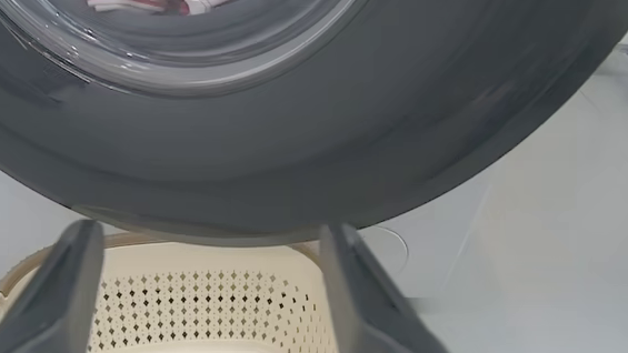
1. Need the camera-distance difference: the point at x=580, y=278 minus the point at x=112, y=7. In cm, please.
Just about 35.0 centimeters.
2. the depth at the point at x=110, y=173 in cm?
I'd estimate 33.8 centimeters.
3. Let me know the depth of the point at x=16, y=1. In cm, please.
About 34.9 centimeters from the camera.
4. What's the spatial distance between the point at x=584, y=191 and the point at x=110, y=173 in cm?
Around 76.1 centimeters, point to point.
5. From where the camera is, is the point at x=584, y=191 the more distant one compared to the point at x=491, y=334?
yes
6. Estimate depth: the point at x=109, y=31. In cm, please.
Estimated at 38.1 centimeters.
